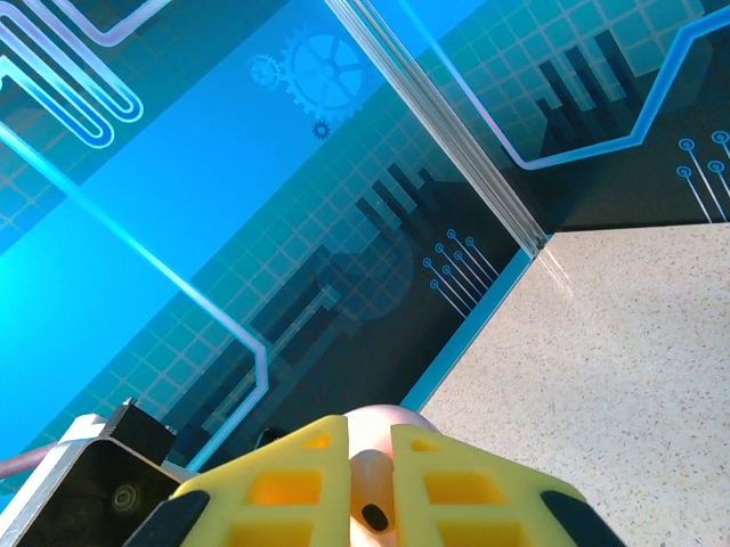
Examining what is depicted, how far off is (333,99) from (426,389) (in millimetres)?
517

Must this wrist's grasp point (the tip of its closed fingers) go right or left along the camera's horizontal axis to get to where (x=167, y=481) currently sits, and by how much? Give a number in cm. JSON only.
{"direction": "left", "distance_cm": 6.6}

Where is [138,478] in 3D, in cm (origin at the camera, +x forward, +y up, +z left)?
(13.8, -6.3, 7.1)

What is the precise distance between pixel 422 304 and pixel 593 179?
1.138 ft

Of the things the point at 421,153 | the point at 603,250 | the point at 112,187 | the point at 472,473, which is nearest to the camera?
the point at 472,473

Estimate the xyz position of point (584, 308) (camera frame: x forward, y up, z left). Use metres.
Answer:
(0.644, -0.044, -0.316)

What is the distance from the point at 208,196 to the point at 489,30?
0.467 m

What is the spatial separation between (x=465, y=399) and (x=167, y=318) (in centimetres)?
46.3

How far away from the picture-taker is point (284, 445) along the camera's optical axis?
79mm

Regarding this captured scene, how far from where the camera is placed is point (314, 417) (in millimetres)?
748

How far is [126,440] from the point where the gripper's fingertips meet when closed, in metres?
0.099

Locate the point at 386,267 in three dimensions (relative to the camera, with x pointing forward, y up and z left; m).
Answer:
(0.788, 0.019, -0.034)

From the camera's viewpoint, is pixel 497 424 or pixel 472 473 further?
pixel 497 424

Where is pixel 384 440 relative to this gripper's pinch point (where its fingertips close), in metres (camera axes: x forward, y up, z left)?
(0.006, -0.001, -0.003)

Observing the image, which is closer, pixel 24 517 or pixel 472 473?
pixel 472 473

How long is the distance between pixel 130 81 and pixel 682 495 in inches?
31.69

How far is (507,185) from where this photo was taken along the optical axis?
32.97 inches

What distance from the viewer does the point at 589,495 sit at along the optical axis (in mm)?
450

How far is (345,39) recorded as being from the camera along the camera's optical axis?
0.738 m

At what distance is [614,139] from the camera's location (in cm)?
60.7

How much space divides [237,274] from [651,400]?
1.861 ft

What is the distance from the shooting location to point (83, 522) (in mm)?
125

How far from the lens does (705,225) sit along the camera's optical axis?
0.595 m

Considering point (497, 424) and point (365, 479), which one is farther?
point (497, 424)

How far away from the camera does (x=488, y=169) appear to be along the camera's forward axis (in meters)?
0.827

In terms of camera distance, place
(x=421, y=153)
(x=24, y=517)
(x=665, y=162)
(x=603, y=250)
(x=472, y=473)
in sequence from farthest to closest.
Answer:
(x=421, y=153) → (x=603, y=250) → (x=665, y=162) → (x=24, y=517) → (x=472, y=473)

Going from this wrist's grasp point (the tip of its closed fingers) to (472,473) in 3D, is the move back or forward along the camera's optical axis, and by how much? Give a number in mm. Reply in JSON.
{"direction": "back", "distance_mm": 22}
